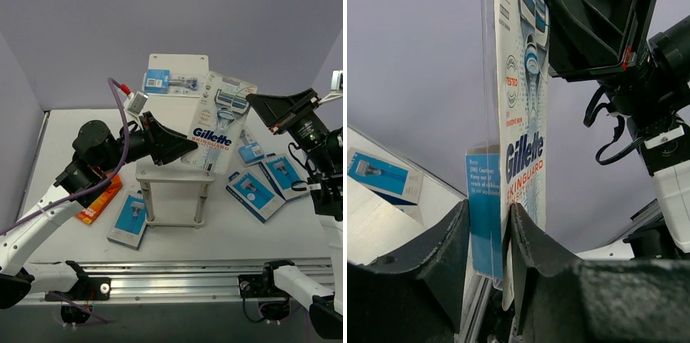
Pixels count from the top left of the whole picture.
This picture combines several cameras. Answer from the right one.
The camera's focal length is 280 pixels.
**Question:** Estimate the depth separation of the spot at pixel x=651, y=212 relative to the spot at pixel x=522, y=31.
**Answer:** The gap is 618 mm.

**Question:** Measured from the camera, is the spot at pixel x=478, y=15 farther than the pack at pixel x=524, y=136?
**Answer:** Yes.

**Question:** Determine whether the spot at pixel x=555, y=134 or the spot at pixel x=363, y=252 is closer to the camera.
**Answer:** The spot at pixel x=363, y=252 sits closer.

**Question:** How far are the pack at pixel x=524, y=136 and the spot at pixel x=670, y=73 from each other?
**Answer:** Around 214 mm, point to point.

